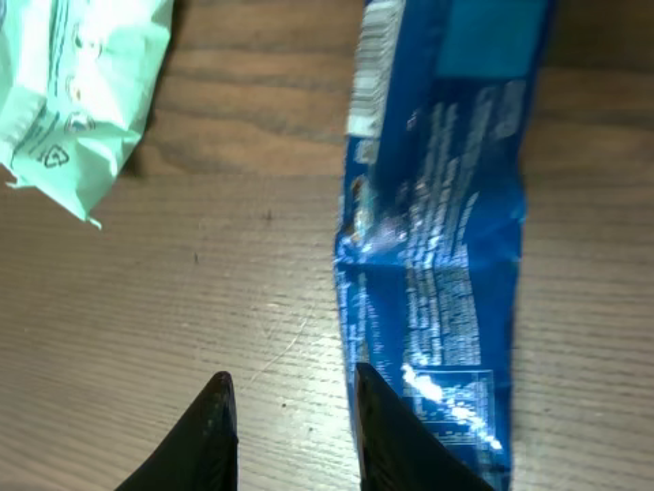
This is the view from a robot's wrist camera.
Which side of the teal packet at x=75, y=52 do I nudge, left or right, so it ends up farther from the middle of the image?
right

Does the barcode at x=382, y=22 sit sideways between the teal packet at x=75, y=52 and the image's left edge?
no

